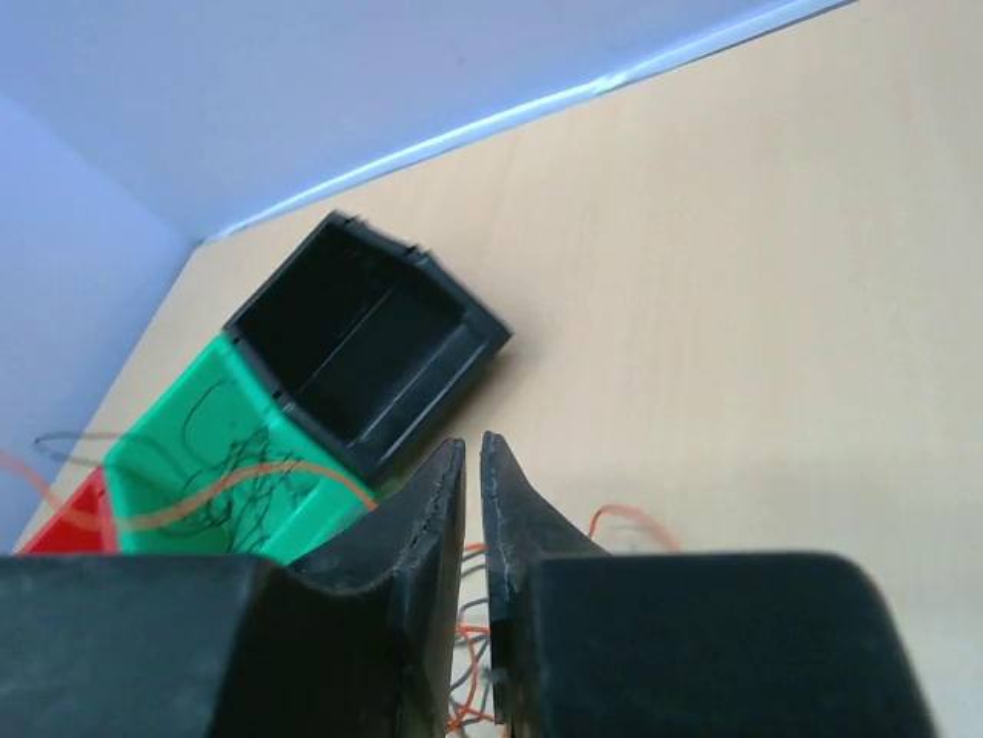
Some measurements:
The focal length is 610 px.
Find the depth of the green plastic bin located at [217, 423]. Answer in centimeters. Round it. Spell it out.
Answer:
forty-four centimetres
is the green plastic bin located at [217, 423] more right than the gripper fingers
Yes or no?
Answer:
no
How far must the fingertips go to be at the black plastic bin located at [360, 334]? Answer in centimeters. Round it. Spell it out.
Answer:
thirty-four centimetres
